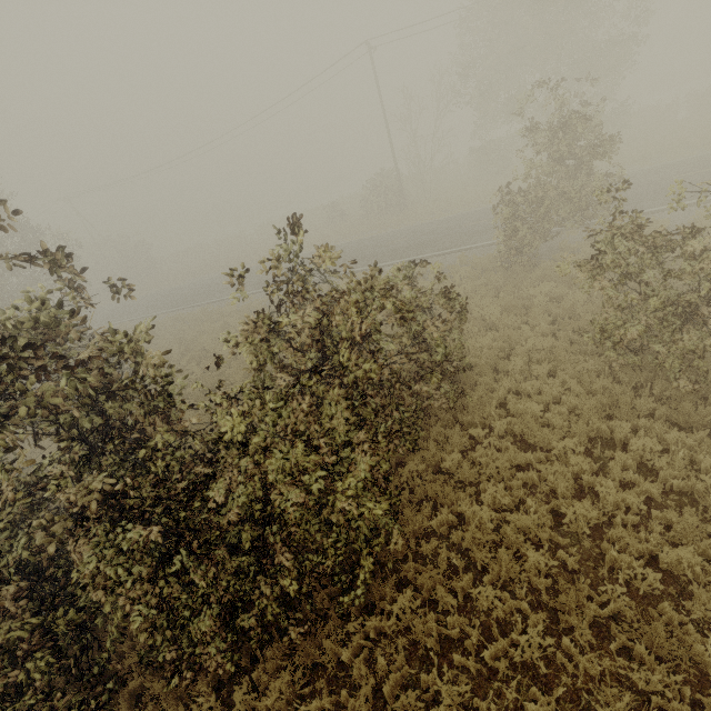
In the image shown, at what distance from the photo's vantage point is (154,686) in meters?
5.71

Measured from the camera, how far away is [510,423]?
27.9 ft

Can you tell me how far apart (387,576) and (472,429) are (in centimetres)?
384

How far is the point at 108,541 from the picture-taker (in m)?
4.50

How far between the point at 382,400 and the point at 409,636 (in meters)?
3.69

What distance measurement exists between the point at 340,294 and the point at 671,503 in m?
6.71

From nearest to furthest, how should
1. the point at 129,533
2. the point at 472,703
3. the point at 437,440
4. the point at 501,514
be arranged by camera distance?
the point at 129,533 < the point at 472,703 < the point at 501,514 < the point at 437,440

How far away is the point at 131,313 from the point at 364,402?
34.2 meters

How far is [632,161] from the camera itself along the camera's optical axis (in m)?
22.0

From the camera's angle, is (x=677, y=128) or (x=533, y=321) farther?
(x=677, y=128)

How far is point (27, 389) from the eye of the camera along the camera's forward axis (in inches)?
193

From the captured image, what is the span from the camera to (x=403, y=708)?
500 cm

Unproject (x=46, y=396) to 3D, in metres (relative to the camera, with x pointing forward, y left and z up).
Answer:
(4.70, 4.09, -0.54)

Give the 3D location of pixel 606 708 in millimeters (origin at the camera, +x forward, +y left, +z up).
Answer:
(4137, -2915, -4104)

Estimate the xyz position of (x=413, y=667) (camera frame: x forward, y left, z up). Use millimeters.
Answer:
(5453, -895, -4780)

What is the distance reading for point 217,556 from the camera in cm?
540

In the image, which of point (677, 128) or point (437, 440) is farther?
point (677, 128)

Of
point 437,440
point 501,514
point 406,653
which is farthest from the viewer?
point 437,440

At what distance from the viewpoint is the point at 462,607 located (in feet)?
19.3

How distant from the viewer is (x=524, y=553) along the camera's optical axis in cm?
609

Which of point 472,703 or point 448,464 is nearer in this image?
point 472,703
